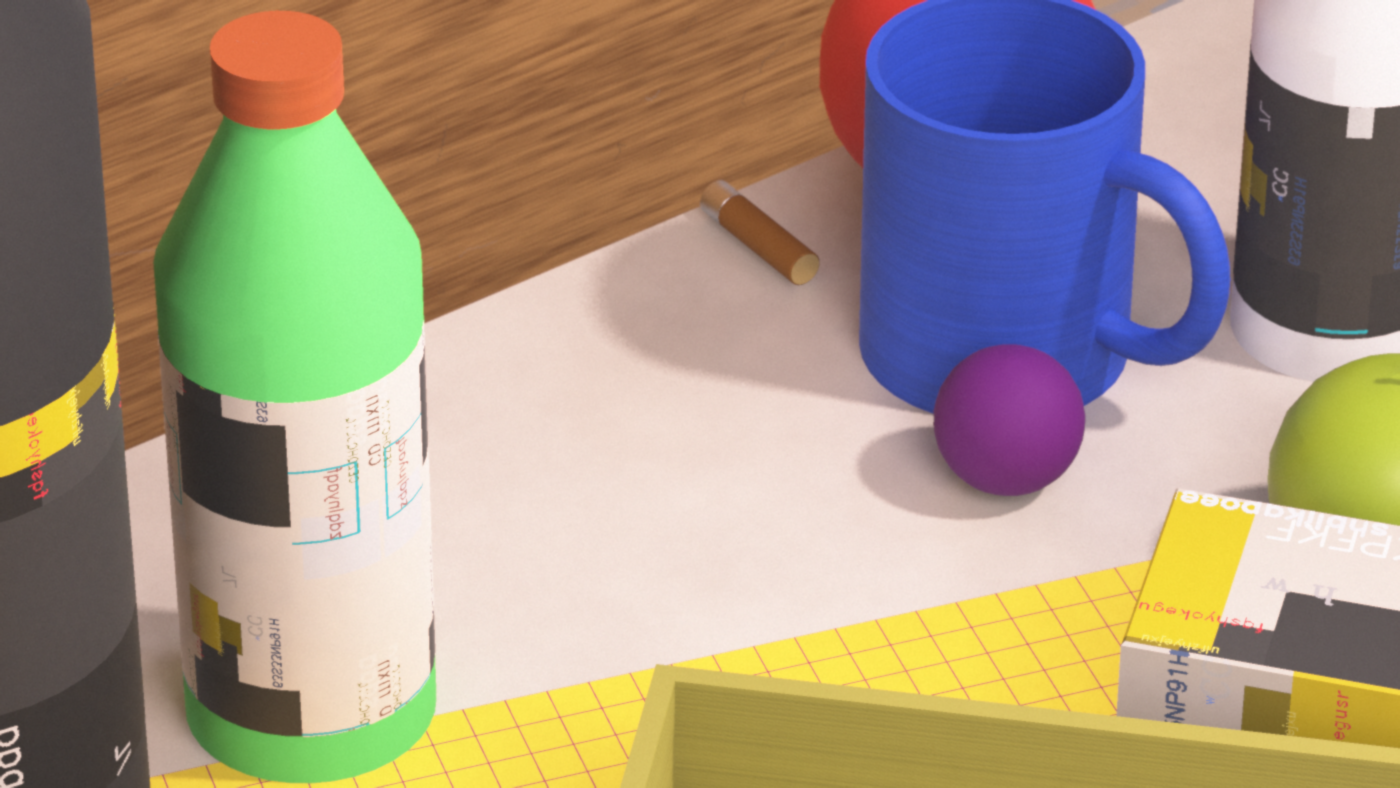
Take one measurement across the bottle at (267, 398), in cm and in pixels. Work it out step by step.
True span ≈ 6.2 cm
Edges: (163, 405), (425, 388)
Span in pixels = √((425 - 163)² + (405 - 388)²) = 263 px
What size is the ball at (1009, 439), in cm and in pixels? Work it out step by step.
True span ≈ 3.9 cm
Edges: (1009, 344), (1009, 495)
Span in pixels = 495 - 344 = 151 px
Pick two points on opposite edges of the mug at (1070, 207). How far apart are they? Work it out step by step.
True span ≈ 9.6 cm
Edges: (862, 207), (1209, 207)
Span in pixels = 1209 - 862 = 347 px
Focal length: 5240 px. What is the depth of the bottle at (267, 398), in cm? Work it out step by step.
Depth = focal length · true span / span in pixels = 5240 · 6.2 / 263 = 123.5 cm
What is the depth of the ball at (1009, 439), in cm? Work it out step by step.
Depth = focal length · true span / span in pixels = 5240 · 3.9 / 151 = 135.3 cm
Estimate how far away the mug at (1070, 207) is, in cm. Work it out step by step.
Depth = focal length · true span / span in pixels = 5240 · 9.6 / 347 = 145.0 cm
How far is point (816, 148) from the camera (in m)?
1.872
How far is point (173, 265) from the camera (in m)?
1.216
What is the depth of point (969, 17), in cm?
141.2
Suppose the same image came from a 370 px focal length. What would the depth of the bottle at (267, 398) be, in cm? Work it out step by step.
Depth = focal length · true span / span in pixels = 370 · 6.2 / 263 = 8.7 cm
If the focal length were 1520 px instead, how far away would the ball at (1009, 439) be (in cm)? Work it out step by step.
Depth = focal length · true span / span in pixels = 1520 · 3.9 / 151 = 39.3 cm
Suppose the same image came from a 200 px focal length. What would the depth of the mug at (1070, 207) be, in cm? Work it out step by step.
Depth = focal length · true span / span in pixels = 200 · 9.6 / 347 = 5.5 cm
